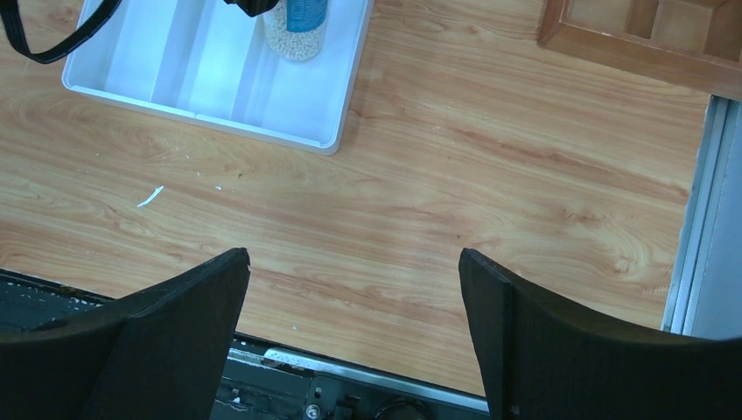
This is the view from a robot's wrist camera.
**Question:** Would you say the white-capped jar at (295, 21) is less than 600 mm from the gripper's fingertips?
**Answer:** Yes.

